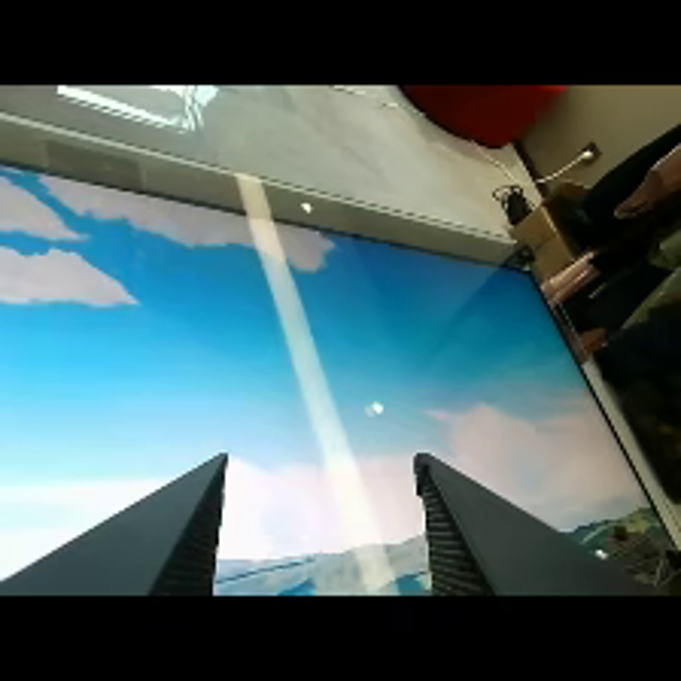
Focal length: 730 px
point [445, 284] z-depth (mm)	1103
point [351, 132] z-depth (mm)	1191
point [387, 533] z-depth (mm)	782
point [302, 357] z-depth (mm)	854
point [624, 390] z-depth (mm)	1237
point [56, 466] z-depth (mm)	621
